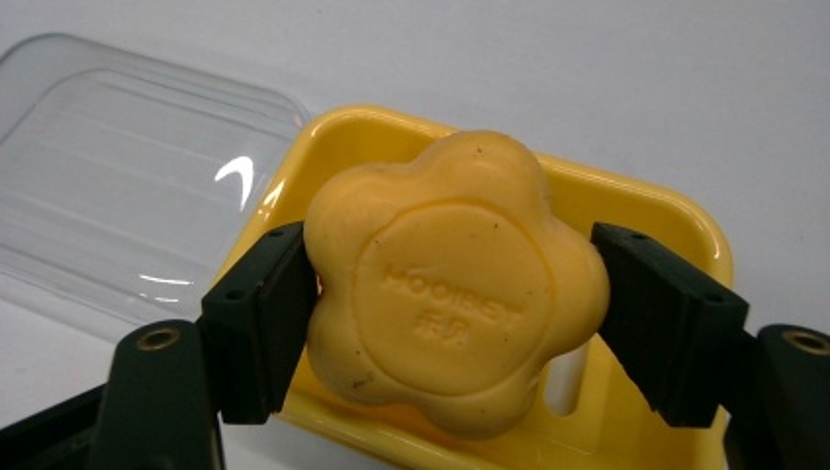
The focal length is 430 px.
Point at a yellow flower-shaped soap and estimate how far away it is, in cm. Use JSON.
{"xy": [464, 281], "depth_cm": 7.3}
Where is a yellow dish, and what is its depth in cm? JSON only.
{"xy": [609, 435], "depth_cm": 12.0}
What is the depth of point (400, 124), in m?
0.133
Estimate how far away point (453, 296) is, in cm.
7.4
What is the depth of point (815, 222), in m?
0.160
